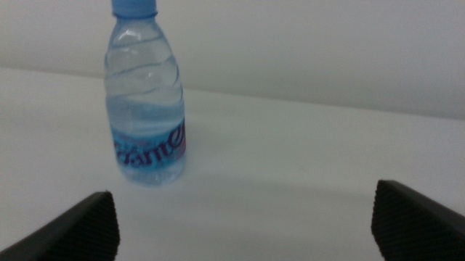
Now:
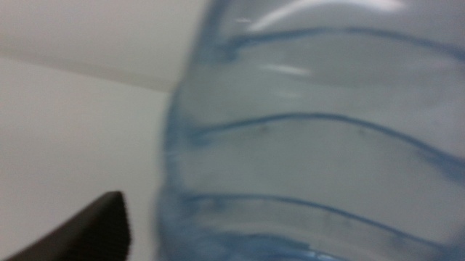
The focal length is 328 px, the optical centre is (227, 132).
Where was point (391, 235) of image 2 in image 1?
on the gripper
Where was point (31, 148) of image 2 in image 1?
[20, 115]
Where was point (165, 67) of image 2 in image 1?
[92, 68]
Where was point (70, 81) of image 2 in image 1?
[30, 80]
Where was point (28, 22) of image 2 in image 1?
out of view
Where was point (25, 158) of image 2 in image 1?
[18, 120]
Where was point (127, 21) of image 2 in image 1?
[63, 40]
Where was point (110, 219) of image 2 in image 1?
on the gripper
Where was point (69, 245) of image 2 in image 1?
on the gripper
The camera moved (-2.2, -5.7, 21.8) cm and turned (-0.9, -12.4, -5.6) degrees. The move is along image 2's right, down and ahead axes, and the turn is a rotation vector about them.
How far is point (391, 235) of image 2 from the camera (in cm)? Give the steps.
Match in image 1: it moves with the camera, so can't triangulate
Estimated depth ~ 9.9 cm
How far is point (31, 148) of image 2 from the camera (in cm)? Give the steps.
Match in image 1: (20, 115)
Lens distortion: small
With the camera's turn undone = (20, 115) rotated by (0.9, 12.4, 5.6) degrees = (111, 97)
Parallax in x = 111 - 31 = 80 px
Pixels from centre = 111 - 227 = -116 px
Depth = (focal length * move right - pixels from centre * move ahead) / parallax = (328 * (-2.2) - (-116) * 21.8) / 80 = (-721.6 - (-2528.8)) / 80 = 1807.2 / 80 = 22.6 cm
